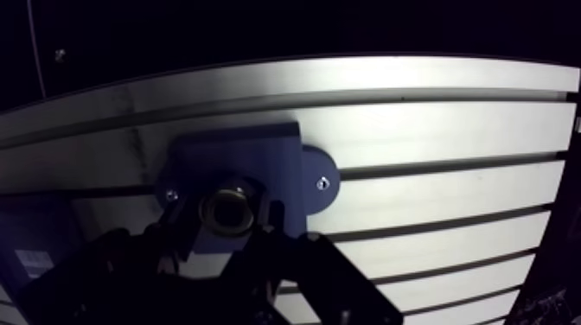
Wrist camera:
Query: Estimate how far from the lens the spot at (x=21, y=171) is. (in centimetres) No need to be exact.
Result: Approx. 21 cm
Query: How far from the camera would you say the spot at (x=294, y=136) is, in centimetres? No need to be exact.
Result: Approx. 17 cm
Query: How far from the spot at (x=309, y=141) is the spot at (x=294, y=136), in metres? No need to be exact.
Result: Approx. 0.03 m
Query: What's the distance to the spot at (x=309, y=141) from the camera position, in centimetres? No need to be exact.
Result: Approx. 20 cm
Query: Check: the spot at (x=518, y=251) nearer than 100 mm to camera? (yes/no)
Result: No
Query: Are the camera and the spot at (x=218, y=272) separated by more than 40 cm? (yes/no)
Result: No
